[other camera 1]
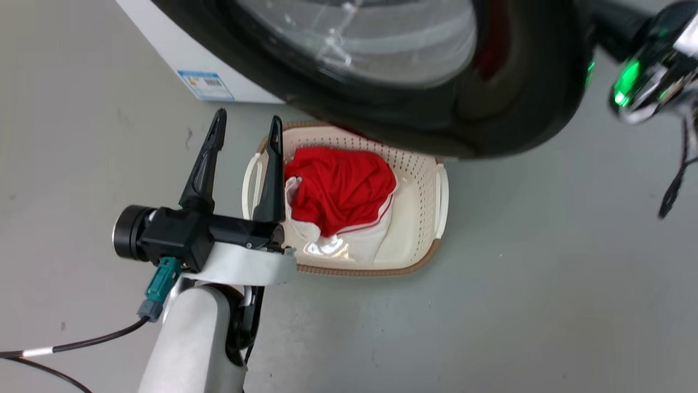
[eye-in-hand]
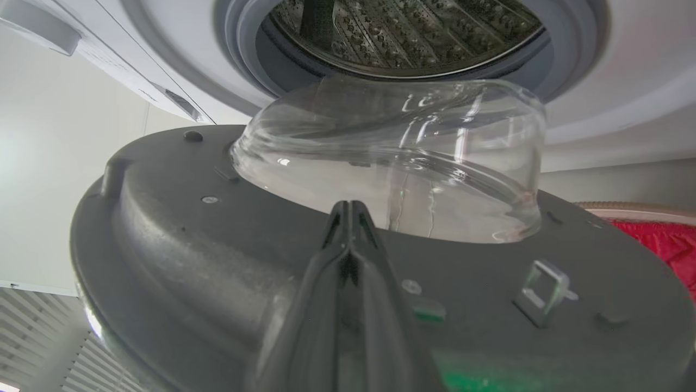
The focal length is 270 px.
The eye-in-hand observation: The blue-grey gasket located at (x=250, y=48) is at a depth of 0.266 m.
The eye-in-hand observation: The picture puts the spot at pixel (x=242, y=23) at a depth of 0.223 m.
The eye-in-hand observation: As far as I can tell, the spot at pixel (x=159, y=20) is 0.226 m from the camera.
